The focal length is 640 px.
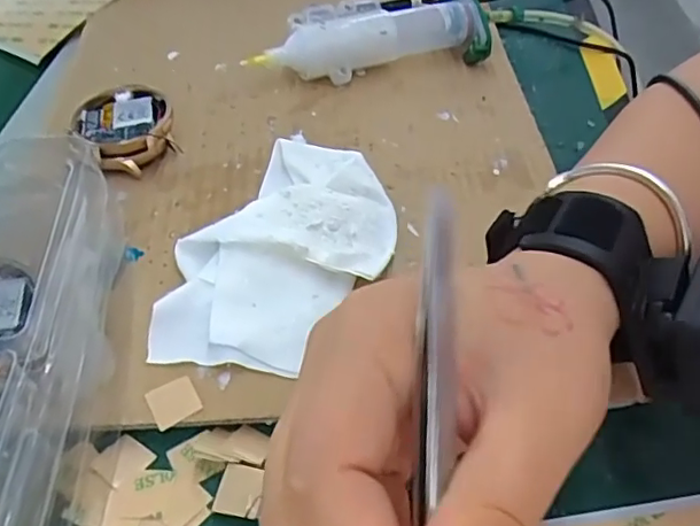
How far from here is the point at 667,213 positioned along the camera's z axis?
0.226m

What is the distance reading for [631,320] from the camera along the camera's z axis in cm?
19.5

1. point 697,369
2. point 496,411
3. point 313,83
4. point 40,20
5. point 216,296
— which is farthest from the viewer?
point 40,20

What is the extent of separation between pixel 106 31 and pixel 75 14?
3.1 cm

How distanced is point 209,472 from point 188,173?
0.459 feet

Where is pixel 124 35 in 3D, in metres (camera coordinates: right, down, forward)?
(-0.131, -0.133, 0.377)

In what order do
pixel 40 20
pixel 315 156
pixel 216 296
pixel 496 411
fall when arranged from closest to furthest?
pixel 496 411, pixel 216 296, pixel 315 156, pixel 40 20

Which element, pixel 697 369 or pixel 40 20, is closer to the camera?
pixel 697 369

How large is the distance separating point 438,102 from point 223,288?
0.171 m

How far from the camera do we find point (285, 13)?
0.415 m

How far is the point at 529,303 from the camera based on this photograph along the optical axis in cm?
16.1

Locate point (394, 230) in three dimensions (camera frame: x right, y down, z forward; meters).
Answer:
(0.019, -0.014, 0.273)

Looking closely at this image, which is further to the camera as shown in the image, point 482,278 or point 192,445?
point 192,445

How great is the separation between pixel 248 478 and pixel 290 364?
41 millimetres

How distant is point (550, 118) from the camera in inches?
14.10

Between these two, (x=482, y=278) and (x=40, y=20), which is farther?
(x=40, y=20)

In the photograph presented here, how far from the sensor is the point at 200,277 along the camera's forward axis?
25.1 cm

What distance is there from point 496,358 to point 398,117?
0.207 m

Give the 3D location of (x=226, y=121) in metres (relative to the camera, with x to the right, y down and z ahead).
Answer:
(-0.062, -0.073, 0.328)

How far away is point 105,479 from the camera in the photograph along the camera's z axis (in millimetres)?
216

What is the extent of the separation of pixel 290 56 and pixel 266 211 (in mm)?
116

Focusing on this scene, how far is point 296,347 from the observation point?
238 mm

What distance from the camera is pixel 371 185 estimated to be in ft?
0.936
